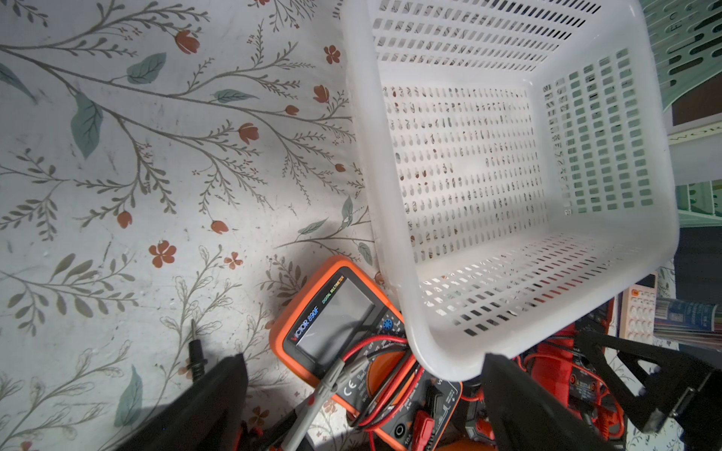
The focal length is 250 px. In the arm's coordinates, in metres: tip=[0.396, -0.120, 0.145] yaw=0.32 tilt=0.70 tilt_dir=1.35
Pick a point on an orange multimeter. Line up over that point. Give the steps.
Orange multimeter: pixel (340, 332)
Spot straight below the gripper: (310, 317)
Gap right in the picture: about 0.022 m
Gap up in the picture: about -0.012 m
Picture right, in the arm's axes = (cos(yaw), sin(yaw)) = (cos(0.32), sin(0.32)) = (0.949, 0.315)
Picture up, in the arm's axes = (-sin(yaw), cos(yaw)) = (-0.315, 0.949)
Move = gap right * picture right + gap up * picture up = 0.022 * (0.949, 0.315) + (-0.012) * (-0.315, 0.949) = (0.025, -0.004) m
Target = tip + move = (0.396, -0.120) + (0.025, -0.004) = (0.421, -0.124) m
Distance to move = sqrt(0.025^2 + (-0.004)^2) = 0.025 m
Lined up to begin with (within 0.02 m)? 0.025 >= 0.02, so no
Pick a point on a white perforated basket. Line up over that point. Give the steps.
White perforated basket: pixel (488, 175)
Spot straight below the gripper: (310, 317)
Gap right in the picture: about 0.218 m
Gap up in the picture: about 0.129 m
Picture right, in the arm's axes = (cos(yaw), sin(yaw)) = (cos(0.32), sin(0.32)) = (0.949, 0.315)
Picture up, in the arm's axes = (-sin(yaw), cos(yaw)) = (-0.315, 0.949)
Move = gap right * picture right + gap up * picture up = 0.218 * (0.949, 0.315) + 0.129 * (-0.315, 0.949) = (0.166, 0.191) m
Target = tip + move = (0.396, -0.120) + (0.166, 0.191) = (0.562, 0.071) m
Distance to move = sqrt(0.166^2 + 0.191^2) = 0.253 m
Lined up to begin with (within 0.02 m)? 0.253 >= 0.02, so no
